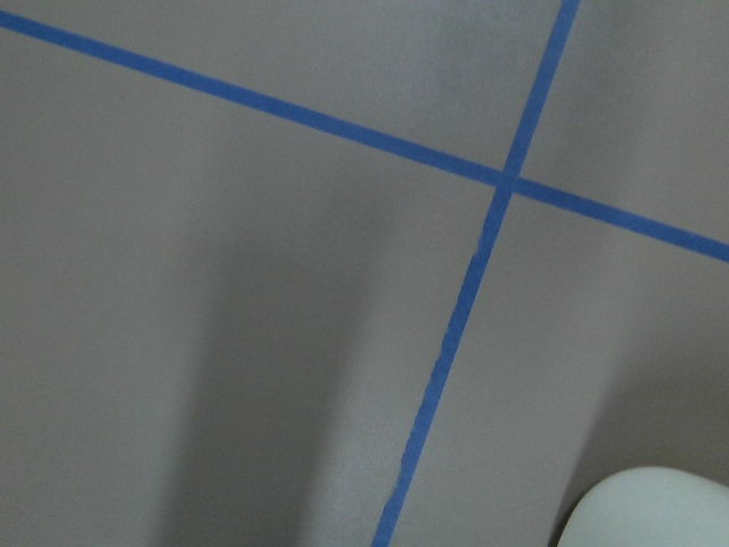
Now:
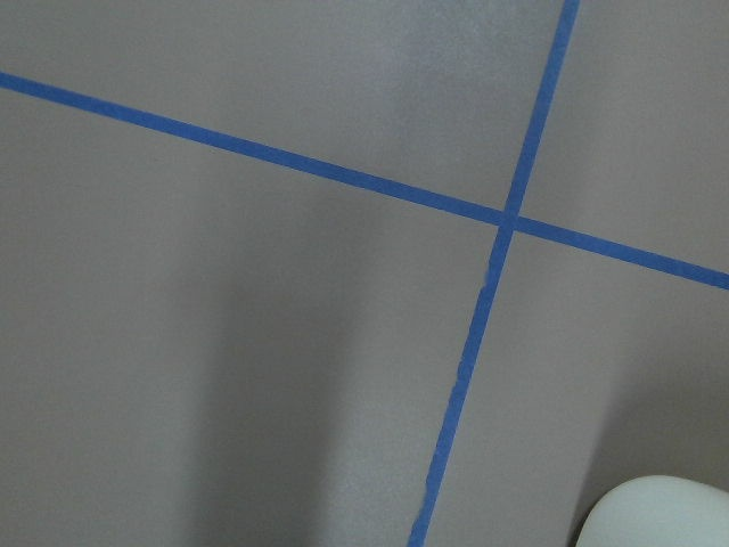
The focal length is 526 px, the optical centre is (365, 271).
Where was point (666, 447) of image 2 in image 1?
[665, 436]
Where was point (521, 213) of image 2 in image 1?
[521, 174]
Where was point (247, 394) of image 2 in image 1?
[214, 357]
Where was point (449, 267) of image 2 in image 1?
[439, 230]
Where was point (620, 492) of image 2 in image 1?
[611, 482]
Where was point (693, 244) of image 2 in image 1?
[708, 217]
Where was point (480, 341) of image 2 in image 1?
[468, 312]
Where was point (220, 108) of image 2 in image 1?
[197, 43]
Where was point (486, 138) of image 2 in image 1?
[488, 89]
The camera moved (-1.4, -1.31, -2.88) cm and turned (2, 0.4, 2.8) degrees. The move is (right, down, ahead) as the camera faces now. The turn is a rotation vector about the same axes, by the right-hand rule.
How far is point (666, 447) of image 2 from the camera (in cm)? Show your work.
Same point in image 1: (665, 436)
Lens distortion: small
Corrected for the turn = (665, 436) rotated by (-2, -0.4, -2.8) degrees = (672, 441)
Shift in x = 672 − 666 = 6 px, too small to triangulate
Estimated depth ≈ 34.1 cm
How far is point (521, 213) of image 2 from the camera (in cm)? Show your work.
Same point in image 1: (521, 174)
Lens distortion: small
Corrected for the turn = (521, 174) rotated by (-2, -0.4, -2.8) degrees = (512, 186)
Shift in y = 186 − 213 = -27 px
Pixels from centre = 186 − 271 = -85 px
Depth = (focal length × move down − pixels from centre × move ahead) ÷ shift = (526 × (-1.31) − (-85) × (-2.88)) ÷ (-27) = (-689.06 − 244.8) ÷ (-27) = -933.86 ÷ (-27) = 34.6 cm
